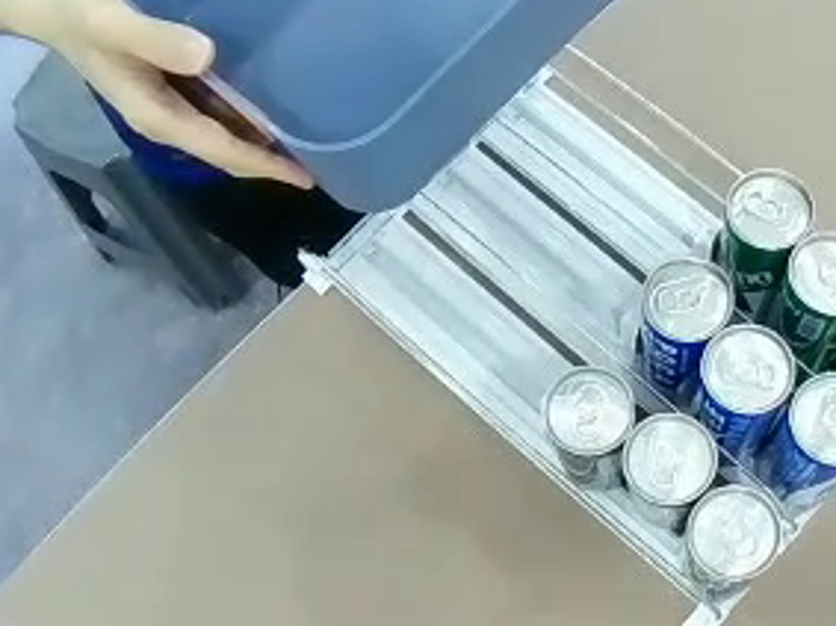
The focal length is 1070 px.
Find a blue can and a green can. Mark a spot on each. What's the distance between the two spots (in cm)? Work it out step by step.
Blue can: at (686, 296), depth ~ 58.9 cm
Green can: at (822, 296), depth ~ 58.5 cm
Difference across the image ~ 7.7 cm
Depth difference = 58.9 - 58.5 = 0.4 cm
Total distance = sqrt(difference across the image**2 + depth difference**2) = sqrt(7.7**2 + 0.4**2) = 7.7 cm
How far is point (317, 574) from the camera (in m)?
0.693
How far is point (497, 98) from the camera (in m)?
0.530
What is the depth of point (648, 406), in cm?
70.3
